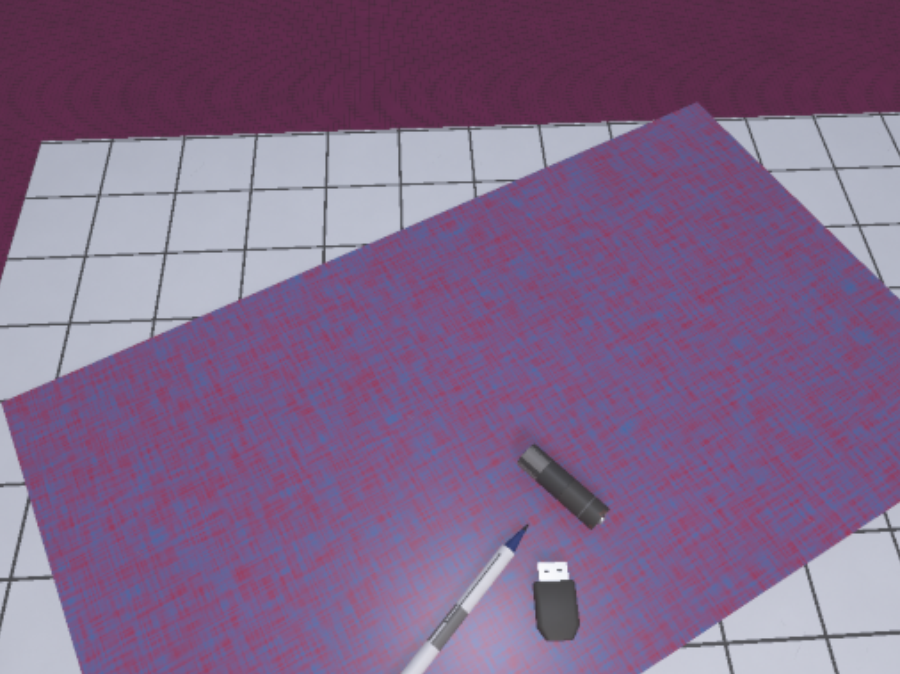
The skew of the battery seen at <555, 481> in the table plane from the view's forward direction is 46 deg.
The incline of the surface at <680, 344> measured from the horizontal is 0 deg.
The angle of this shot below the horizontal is 59 deg.
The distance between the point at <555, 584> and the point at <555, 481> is 5.0 centimetres.
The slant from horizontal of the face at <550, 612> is 1 deg.
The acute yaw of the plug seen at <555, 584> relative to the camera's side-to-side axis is 88 deg.
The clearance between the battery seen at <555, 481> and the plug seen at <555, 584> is 2.1 centimetres.
